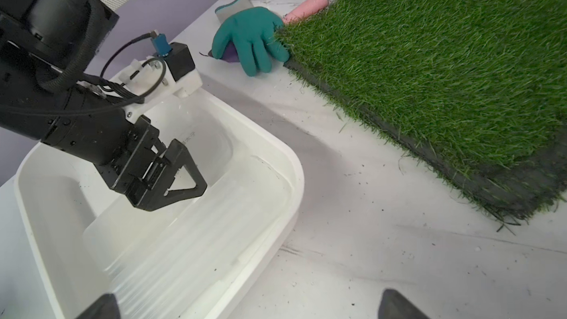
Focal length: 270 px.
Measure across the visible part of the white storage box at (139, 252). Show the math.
Real span ≈ 25.4 cm
Edge pixels: (45, 287), (302, 194)
Span in pixels = √((302 - 45)² + (287 - 194)²) = 273 px
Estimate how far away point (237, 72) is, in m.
0.452
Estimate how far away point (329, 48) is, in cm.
38.6
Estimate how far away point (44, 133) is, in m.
0.210
